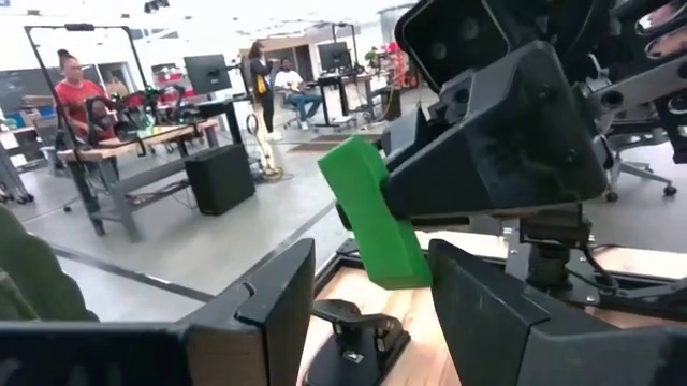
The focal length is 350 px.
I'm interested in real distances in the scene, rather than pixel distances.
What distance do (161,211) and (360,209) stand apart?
4.098 meters

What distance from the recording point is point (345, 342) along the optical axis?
49.8 centimetres

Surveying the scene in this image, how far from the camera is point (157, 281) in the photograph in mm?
2448

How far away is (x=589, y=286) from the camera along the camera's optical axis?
51.2 centimetres

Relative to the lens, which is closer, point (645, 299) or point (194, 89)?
point (645, 299)

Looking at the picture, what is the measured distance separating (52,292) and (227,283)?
2216mm

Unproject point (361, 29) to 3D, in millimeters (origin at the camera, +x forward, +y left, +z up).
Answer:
(5375, -242, 2583)

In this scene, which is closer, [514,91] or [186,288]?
[514,91]

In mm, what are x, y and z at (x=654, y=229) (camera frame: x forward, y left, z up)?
(2132, -1917, -215)

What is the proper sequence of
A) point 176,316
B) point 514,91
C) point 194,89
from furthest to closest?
1. point 194,89
2. point 176,316
3. point 514,91

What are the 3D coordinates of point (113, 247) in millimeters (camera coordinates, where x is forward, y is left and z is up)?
(3127, 2111, -470)

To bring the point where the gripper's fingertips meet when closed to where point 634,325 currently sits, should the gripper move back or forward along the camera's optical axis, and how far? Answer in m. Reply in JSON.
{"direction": "forward", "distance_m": 0.356}

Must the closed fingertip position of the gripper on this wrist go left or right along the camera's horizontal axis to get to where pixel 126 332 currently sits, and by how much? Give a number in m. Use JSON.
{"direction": "left", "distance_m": 0.032}

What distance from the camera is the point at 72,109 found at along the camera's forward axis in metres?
3.055

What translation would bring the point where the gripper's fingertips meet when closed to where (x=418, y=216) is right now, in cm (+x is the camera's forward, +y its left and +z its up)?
(1.3, -1.5, 1.2)

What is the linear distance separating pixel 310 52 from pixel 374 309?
18.440 ft

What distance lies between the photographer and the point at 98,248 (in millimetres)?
3154

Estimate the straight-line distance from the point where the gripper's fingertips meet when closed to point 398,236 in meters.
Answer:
0.016

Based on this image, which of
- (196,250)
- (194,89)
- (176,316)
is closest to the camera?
(176,316)

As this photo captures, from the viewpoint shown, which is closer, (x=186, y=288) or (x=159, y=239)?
(x=186, y=288)

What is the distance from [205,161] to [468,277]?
342.1cm

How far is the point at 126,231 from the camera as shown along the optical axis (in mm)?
3402

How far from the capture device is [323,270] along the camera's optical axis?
0.687m

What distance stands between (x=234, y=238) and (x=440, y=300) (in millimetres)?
2977

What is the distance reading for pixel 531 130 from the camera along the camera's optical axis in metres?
0.118

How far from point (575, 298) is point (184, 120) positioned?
3977 mm

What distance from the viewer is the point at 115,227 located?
3.502 metres
